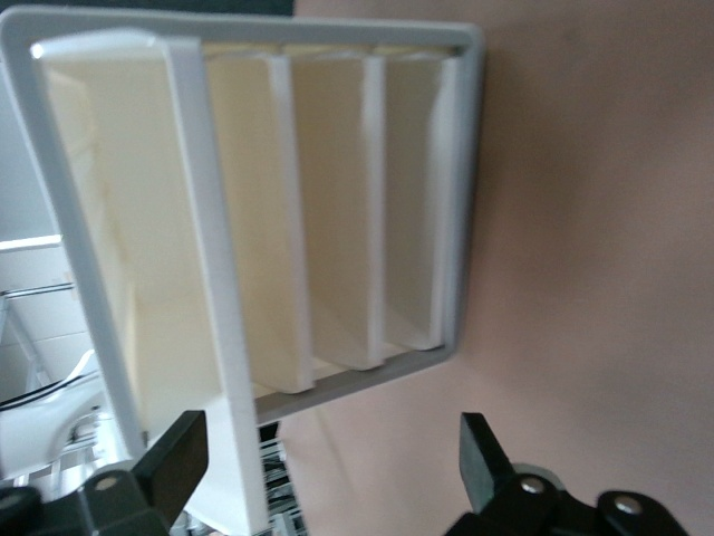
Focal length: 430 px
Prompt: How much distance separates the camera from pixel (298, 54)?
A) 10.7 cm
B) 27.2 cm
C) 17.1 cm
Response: B

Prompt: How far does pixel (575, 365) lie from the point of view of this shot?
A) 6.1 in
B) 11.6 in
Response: B

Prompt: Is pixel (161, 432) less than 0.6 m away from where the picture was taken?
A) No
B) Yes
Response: B

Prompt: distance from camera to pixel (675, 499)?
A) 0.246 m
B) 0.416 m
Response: A

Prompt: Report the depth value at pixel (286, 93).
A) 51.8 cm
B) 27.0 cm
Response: B

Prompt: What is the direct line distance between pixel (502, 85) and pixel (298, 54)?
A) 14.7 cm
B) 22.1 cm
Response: A

